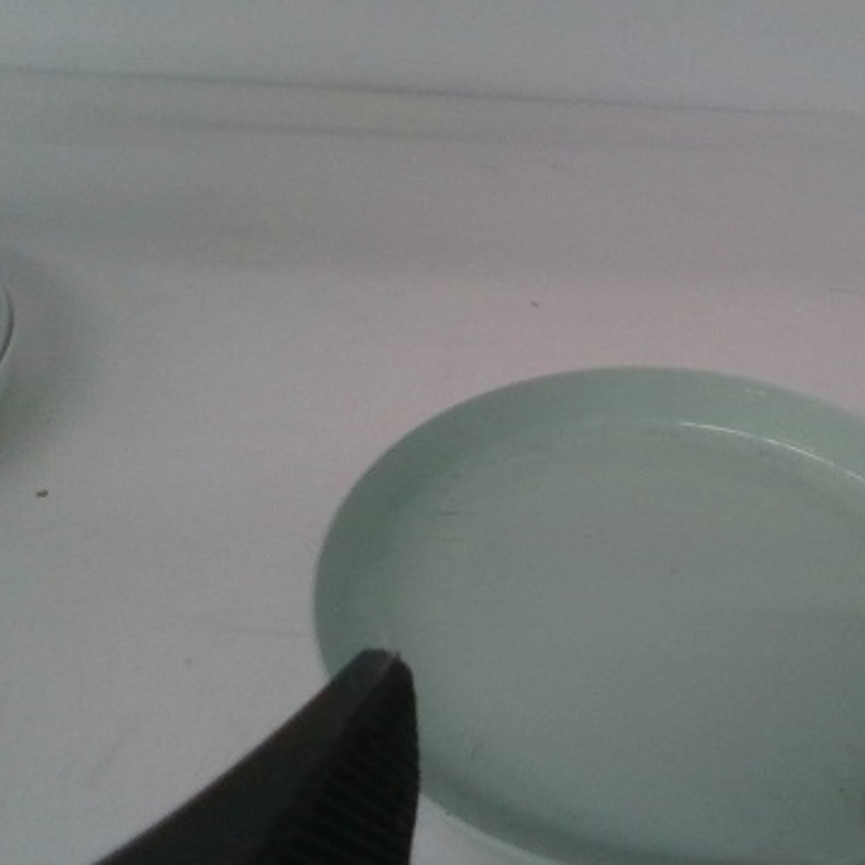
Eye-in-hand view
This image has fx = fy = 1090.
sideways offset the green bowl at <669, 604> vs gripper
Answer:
1.3 cm right
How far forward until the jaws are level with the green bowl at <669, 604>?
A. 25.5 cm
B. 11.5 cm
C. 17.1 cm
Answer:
C
